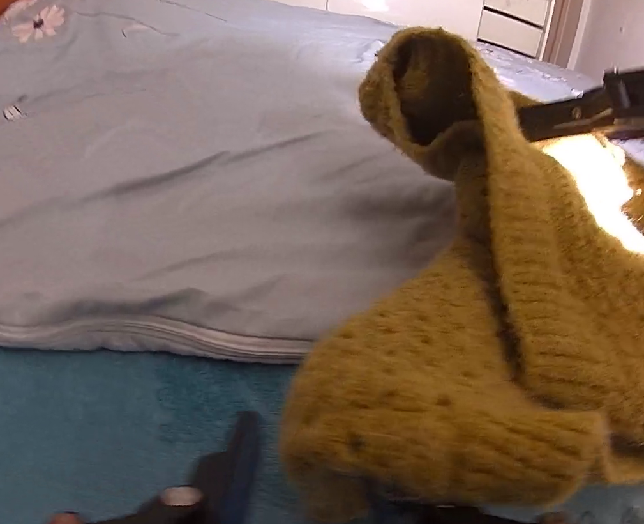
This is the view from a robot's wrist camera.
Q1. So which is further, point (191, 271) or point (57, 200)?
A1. point (57, 200)

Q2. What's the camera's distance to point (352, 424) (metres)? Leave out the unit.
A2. 0.074

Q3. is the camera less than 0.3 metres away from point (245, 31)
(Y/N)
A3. N

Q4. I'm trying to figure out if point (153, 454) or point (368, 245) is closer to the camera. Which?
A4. point (153, 454)

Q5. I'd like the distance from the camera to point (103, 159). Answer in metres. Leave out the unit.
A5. 0.303

